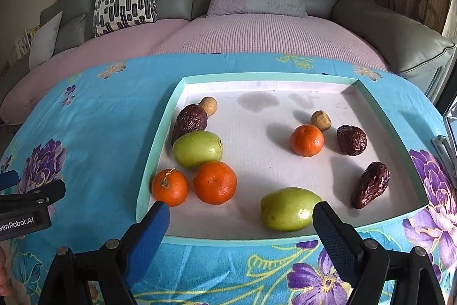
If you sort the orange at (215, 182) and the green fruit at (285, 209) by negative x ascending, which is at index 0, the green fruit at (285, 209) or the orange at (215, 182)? The green fruit.
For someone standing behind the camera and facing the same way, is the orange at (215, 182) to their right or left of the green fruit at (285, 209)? Left.
